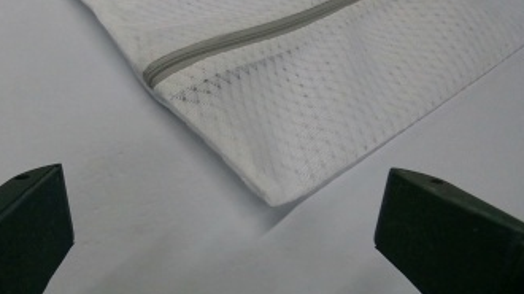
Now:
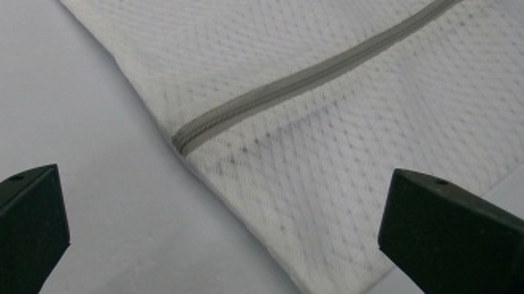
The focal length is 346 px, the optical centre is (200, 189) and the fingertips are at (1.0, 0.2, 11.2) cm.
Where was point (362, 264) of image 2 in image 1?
[306, 173]
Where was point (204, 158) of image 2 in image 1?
[169, 87]
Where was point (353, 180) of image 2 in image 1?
[301, 111]
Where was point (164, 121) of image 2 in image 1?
[135, 59]
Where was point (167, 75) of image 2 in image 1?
[140, 25]
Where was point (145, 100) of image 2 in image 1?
[119, 44]
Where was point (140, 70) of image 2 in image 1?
[116, 20]
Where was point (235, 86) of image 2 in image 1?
[200, 33]
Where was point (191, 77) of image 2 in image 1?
[161, 26]
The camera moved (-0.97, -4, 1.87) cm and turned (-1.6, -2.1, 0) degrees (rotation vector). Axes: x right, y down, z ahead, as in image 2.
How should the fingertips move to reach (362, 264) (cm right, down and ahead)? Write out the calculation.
Match in image 1: (306, 173)
Lens distortion: small
Corrected for the turn = (306, 173) rotated by (1.6, 2.1, 0) degrees = (320, 163)
Shift in y = 163 - 264 = -101 px
Pixels from centre = 163 - 189 = -26 px
Depth = (focal length × move down - pixels from centre × move ahead) / shift = (346 × (-4) - (-26) × 1.87) / (-101) = (-1384 - (-48.62)) / (-101) = -1335.38 / (-101) = 13.2 cm
Right of the camera = (x - centre x) × depth / focal length = (362 - 200) × 13.2 / 346 = 6.2 cm
Down from the camera = (y - centre y) × depth / focal length = (264 - 189) × 13.2 / 346 = 2.9 cm
From the fingertips = (right, down, depth) - fingertips = (6.2, 2.9, 13.2) - (1.0, 0.2, 11.2) = (5.2, 2.7, 2.0) cm
Between the fingers? no
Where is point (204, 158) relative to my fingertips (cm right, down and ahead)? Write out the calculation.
Match in image 1: (169, 87)
Lens distortion: small
Corrected for the turn = (169, 87) rotated by (1.6, 2.1, 0) degrees = (182, 77)
Shift in y = 77 - 158 = -81 px
Pixels from centre = 77 - 189 = -112 px
Depth = (focal length × move down - pixels from centre × move ahead) / shift = (346 × (-4) - (-112) × 1.87) / (-81) = (-1384 - (-209.44)) / (-81) = -1174.56 / (-81) = 14.5 cm
Right of the camera = (x - centre x) × depth / focal length = (204 - 200) × 14.5 / 346 = 0.2 cm
Down from the camera = (y - centre y) × depth / focal length = (158 - 189) × 14.5 / 346 = -1.3 cm
From the fingertips = (right, down, depth) - fingertips = (0.2, -1.3, 14.5) - (1.0, 0.2, 11.2) = (-0.8, -1.5, 3.3) cm
Between the fingers? no
